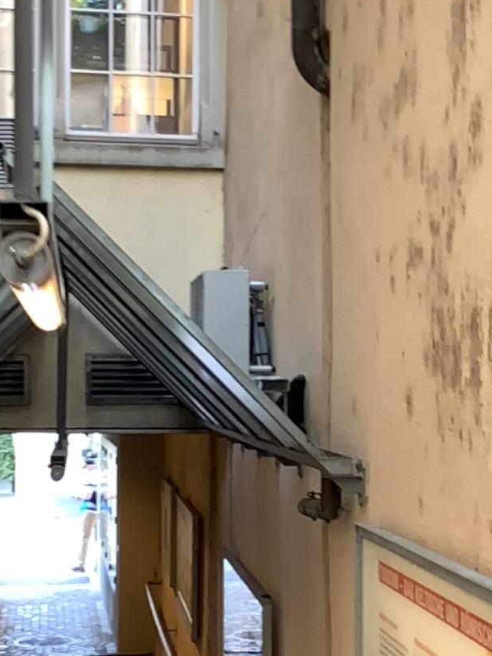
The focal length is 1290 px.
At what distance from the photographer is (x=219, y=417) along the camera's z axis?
3.82m

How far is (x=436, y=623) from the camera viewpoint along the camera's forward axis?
254 cm

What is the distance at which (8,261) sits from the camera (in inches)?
67.0

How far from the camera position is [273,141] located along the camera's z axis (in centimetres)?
487

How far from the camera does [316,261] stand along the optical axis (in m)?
4.45

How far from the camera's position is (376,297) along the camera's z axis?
11.1ft

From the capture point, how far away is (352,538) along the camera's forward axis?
340cm

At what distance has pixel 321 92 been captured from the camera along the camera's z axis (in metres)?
4.27
